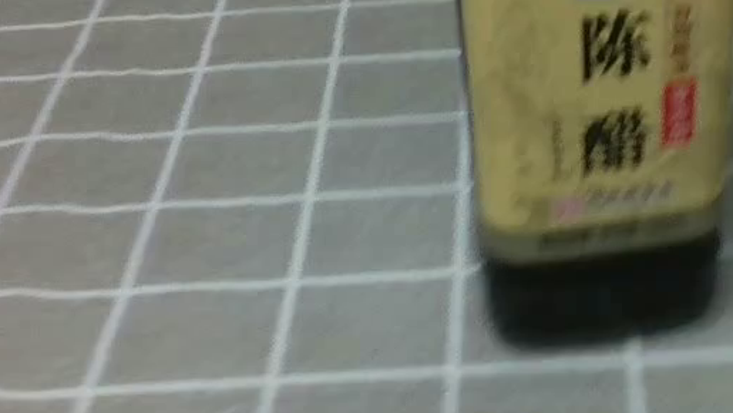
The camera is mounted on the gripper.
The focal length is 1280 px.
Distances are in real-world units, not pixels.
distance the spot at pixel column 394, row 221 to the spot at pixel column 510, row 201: 3.8 inches
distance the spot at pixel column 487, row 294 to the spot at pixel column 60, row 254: 5.6 inches
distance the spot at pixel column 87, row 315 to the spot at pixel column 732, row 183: 7.8 inches
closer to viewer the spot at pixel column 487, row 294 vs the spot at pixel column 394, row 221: the spot at pixel column 487, row 294
